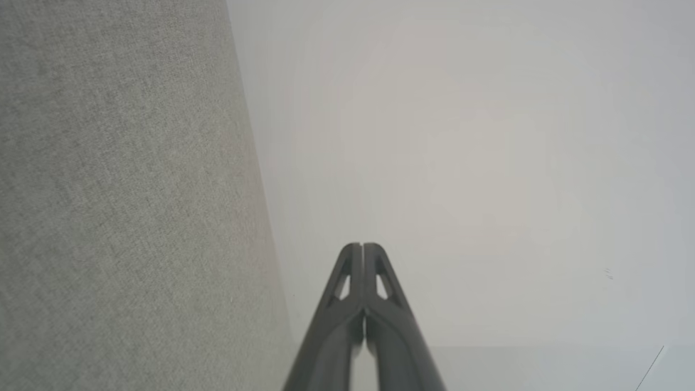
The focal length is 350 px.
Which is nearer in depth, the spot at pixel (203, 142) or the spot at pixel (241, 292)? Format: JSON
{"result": "spot at pixel (203, 142)"}

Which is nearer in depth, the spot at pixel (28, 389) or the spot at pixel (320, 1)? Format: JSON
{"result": "spot at pixel (28, 389)"}

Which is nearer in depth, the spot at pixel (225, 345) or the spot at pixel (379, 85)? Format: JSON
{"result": "spot at pixel (225, 345)"}

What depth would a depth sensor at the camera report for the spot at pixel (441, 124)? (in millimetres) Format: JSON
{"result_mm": 541}

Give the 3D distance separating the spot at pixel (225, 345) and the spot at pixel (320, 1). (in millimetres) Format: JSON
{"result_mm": 454}

